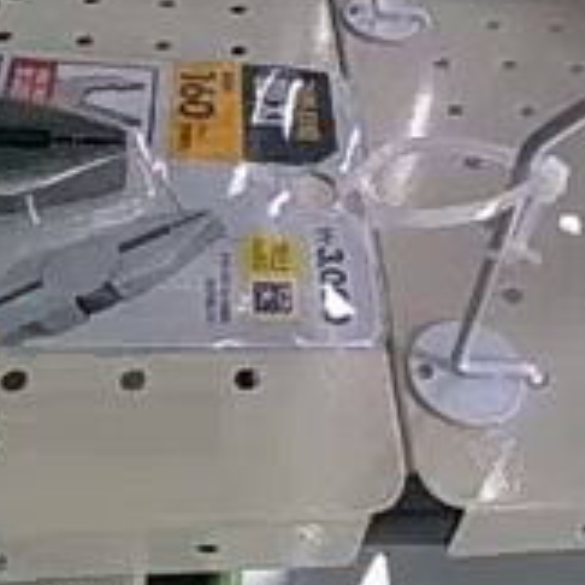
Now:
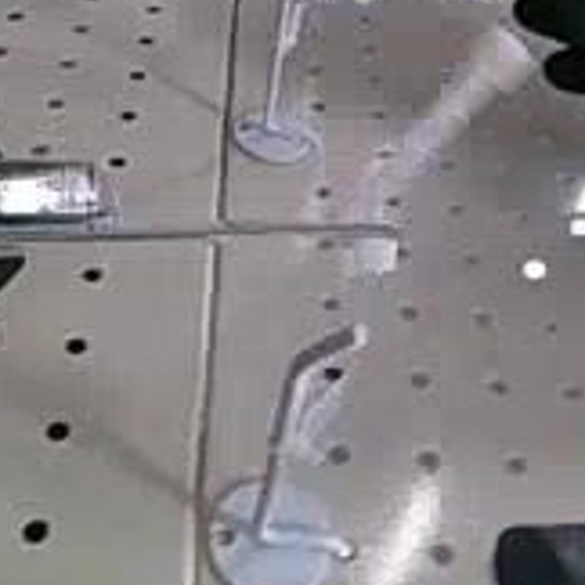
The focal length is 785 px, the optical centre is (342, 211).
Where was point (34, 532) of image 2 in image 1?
[243, 380]
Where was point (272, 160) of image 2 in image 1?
[386, 38]
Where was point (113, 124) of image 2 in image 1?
[226, 17]
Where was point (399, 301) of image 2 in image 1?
hidden
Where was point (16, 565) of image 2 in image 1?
[236, 409]
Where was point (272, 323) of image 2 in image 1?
[421, 184]
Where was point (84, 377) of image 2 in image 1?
hidden
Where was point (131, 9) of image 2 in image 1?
out of view
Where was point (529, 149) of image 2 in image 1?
out of view
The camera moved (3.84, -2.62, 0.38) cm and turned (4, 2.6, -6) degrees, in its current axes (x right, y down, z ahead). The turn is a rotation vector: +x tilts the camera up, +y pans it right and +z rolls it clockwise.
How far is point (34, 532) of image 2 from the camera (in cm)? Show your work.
Match in image 1: (243, 380)
Lens distortion: small
With the camera's turn undone = (243, 380) rotated by (-4, -2.6, 6) degrees = (184, 426)
Shift in x = 184 - 34 = 150 px
Pixels from centre = 184 - 342 = -158 px
Depth = (focal length * move right - pixels from centre * move ahead) / shift = (785 * 3.84 - (-158) * 0.38) / 150 = (3014.4 - (-60.04)) / 150 = 3074.44 / 150 = 20.5 cm
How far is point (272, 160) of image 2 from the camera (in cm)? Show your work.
Match in image 1: (386, 38)
Lens distortion: small
With the camera's turn undone = (386, 38) rotated by (-4, -2.6, 6) degrees = (365, 98)
Shift in x = 365 - 272 = 93 px
Pixels from centre = 365 - 342 = 23 px
Depth = (focal length * move right - pixels from centre * move ahead) / shift = (785 * 3.84 - 23 * 0.38) / 93 = (3014.4 - 8.74) / 93 = 3005.66 / 93 = 32.3 cm
